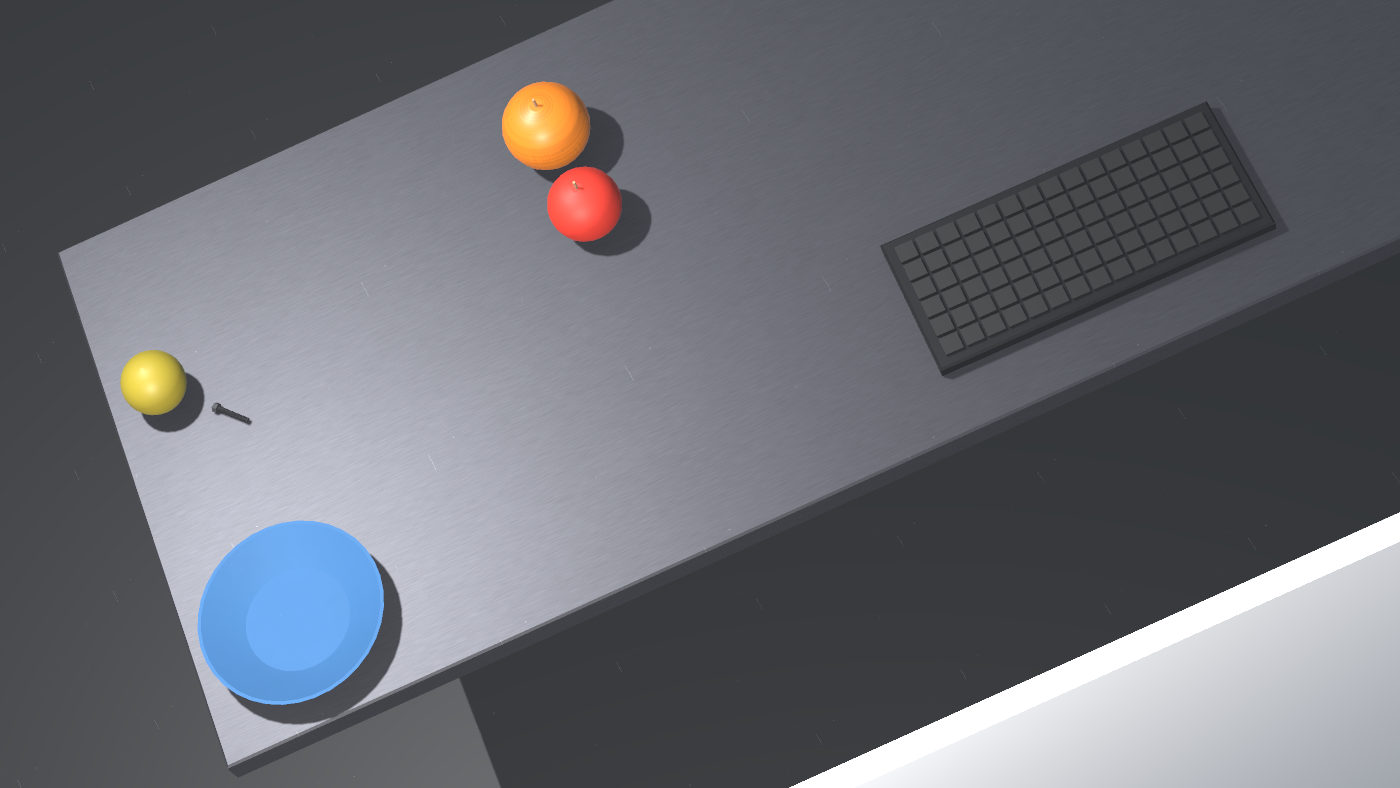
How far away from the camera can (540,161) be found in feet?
7.969

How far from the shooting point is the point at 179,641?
3321mm

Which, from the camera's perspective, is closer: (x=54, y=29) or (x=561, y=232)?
(x=561, y=232)

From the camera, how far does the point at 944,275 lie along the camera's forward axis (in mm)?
2336

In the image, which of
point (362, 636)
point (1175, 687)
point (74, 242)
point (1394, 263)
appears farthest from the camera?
point (74, 242)

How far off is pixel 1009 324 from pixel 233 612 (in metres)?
0.691

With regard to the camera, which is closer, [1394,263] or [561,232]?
[561,232]

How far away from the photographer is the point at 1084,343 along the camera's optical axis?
7.562 ft

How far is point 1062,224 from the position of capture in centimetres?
233.4

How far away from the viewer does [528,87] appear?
2.435 metres

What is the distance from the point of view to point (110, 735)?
10.789ft

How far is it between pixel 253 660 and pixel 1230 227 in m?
0.885

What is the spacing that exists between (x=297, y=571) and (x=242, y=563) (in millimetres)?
47

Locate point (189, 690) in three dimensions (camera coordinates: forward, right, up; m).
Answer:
(3.292, -0.601, -0.349)

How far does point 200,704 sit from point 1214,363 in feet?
4.082

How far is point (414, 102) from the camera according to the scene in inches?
99.57

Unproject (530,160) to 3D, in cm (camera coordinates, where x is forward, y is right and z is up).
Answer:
(243.1, -14.7, 20.3)
